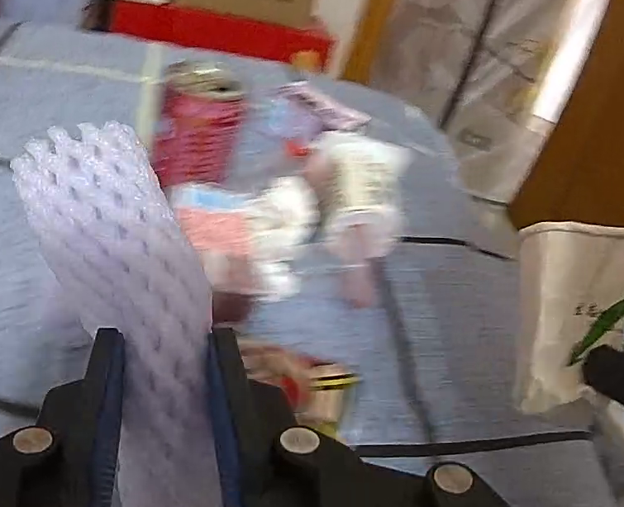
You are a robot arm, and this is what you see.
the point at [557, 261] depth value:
20.3cm
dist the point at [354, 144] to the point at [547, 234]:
15.8cm
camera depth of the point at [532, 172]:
160.8cm
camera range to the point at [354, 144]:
32.8cm
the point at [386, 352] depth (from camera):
27.6cm
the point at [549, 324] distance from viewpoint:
20.4cm
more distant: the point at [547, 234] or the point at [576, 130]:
the point at [576, 130]
